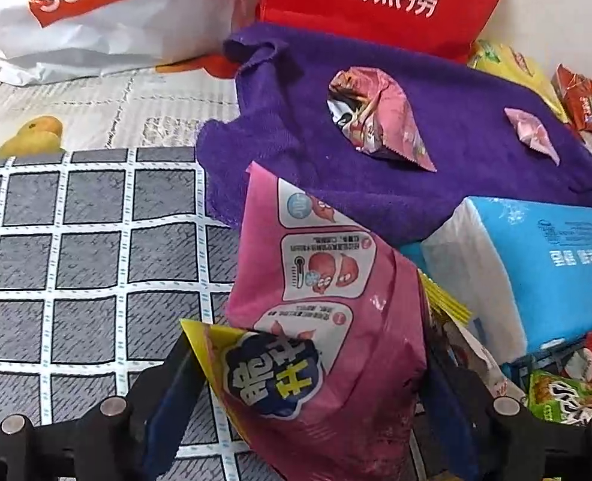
How far off is the spot at 297,324 from the large pink snack bag at 327,301?
=> approx. 1.1 cm
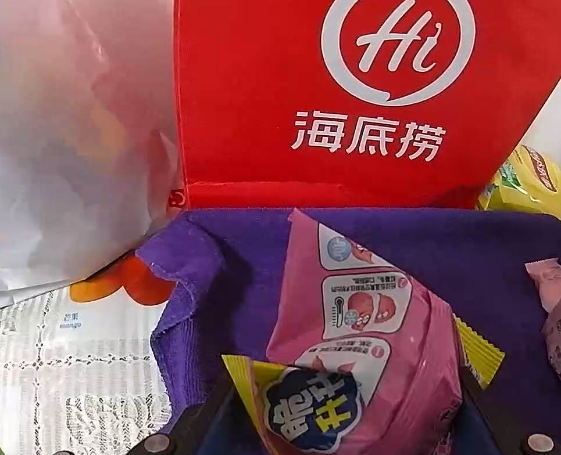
How far off is the purple towel at 470,249 from the packet at 365,389?
=> approx. 21.5 cm
